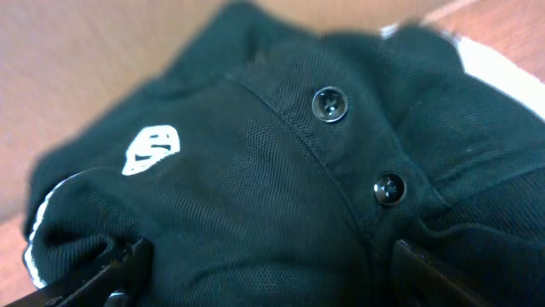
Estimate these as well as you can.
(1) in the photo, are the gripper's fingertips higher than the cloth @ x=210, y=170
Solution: no
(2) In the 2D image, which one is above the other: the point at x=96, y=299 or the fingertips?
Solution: the fingertips
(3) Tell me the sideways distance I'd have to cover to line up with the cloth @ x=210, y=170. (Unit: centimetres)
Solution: 2.0 cm to the left
